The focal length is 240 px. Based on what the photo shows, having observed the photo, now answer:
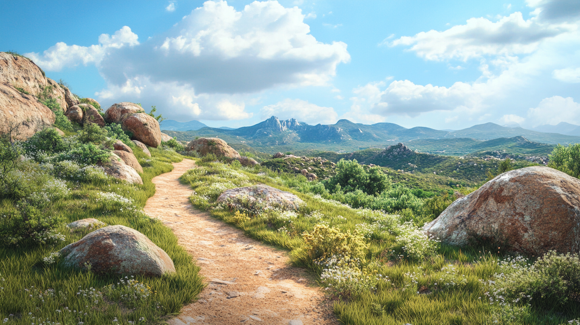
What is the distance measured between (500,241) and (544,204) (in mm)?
1242

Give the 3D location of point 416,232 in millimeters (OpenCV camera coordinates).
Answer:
(3421, 1885, 6590)

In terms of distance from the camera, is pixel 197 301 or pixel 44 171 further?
pixel 44 171

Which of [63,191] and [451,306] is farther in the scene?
[63,191]

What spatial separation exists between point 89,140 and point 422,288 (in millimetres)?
18269

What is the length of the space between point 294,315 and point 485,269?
404cm

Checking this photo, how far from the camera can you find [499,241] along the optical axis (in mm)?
5965

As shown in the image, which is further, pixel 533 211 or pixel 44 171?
pixel 44 171

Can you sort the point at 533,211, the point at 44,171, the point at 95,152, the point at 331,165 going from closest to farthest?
the point at 533,211 → the point at 44,171 → the point at 95,152 → the point at 331,165

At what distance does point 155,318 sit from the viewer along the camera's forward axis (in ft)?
10.8

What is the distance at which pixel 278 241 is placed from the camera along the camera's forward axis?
275 inches

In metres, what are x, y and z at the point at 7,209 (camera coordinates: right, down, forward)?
(-6.62, 1.11, 5.73)

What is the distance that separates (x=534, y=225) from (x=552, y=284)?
2.40m

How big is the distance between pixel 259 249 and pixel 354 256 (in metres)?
2.61

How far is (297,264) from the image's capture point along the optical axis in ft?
19.0

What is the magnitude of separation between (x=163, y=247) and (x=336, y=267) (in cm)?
389

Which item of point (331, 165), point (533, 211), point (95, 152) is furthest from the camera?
point (331, 165)

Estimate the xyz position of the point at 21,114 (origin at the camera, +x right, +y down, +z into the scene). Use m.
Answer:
(-14.67, -2.60, 13.37)

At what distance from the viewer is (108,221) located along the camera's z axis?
21.4 ft

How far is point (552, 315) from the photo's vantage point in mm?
3557

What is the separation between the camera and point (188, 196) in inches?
458

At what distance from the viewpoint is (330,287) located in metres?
4.61

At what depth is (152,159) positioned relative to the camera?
18422mm
